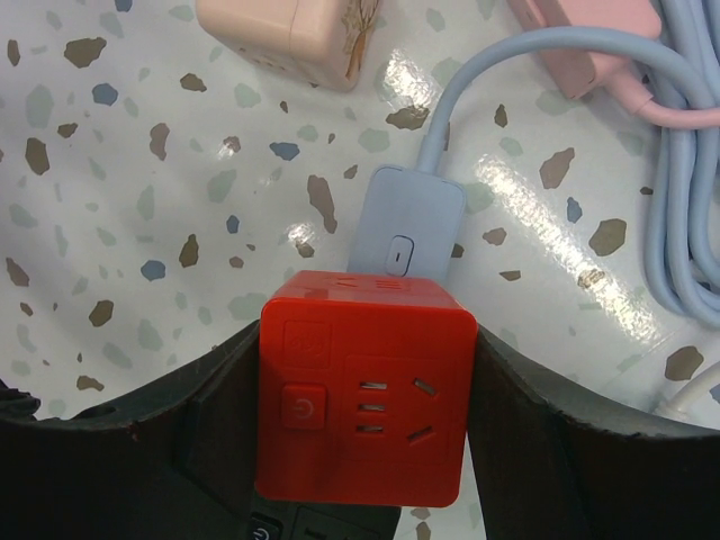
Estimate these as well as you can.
<question>As seen in the photo, which lies farther from the camera: the spot at column 120, row 349 or the spot at column 415, row 28?
[1] the spot at column 120, row 349 [2] the spot at column 415, row 28</question>
<answer>[1] the spot at column 120, row 349</answer>
<question>Measure how far the spot at column 285, row 201 and the spot at column 275, row 258 are from each other. A rough figure will do.</question>
<answer>0.03 metres.</answer>
<question>Give the depth of the spot at column 689, row 196 relative to the camera.
[1] 0.19 metres [2] 0.11 metres</question>
<answer>[1] 0.19 metres</answer>
<question>Can you tell how far the spot at column 285, row 201 is from the camera?
[1] 0.47 metres [2] 0.23 metres</question>
<answer>[2] 0.23 metres</answer>
<question>Distance, the spot at column 415, row 28 to the spot at column 120, row 349?
[1] 0.24 metres [2] 0.17 metres</question>
<answer>[1] 0.24 metres</answer>
